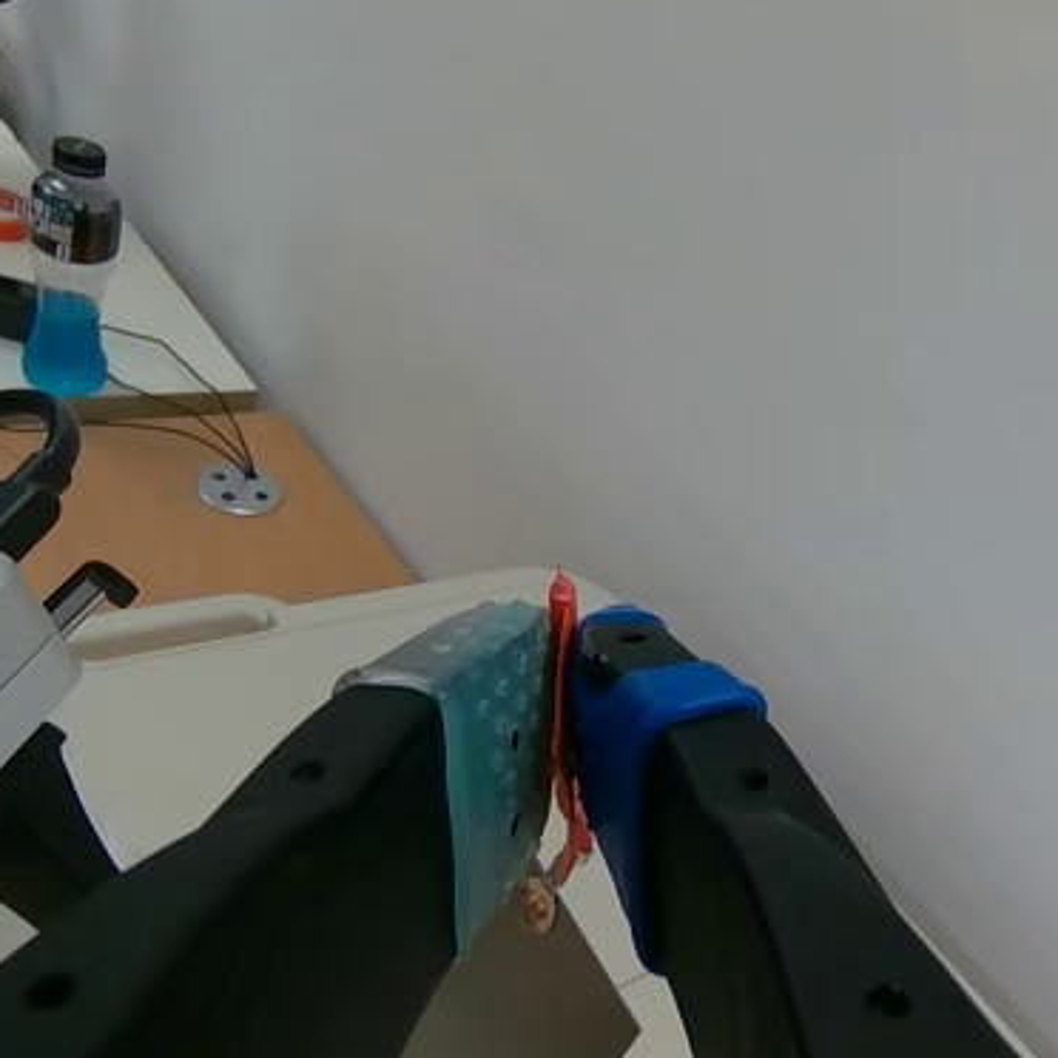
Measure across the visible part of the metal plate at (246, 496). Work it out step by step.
Physical span ≈ 7.3 cm
Opposite edges: (199, 477), (277, 503)
Span in pixels = √((277 − 199)² + (503 − 477)²) = 82 px
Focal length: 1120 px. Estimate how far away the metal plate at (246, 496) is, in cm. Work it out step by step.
Depth = focal length × physical span / span in pixels = 1120 × 7.3 / 82 = 99.7 cm
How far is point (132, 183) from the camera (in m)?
1.265
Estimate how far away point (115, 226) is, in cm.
94.0
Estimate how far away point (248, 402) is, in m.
1.127
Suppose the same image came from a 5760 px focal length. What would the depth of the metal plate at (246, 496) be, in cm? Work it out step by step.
Depth = focal length × physical span / span in pixels = 5760 × 7.3 / 82 = 512.8 cm
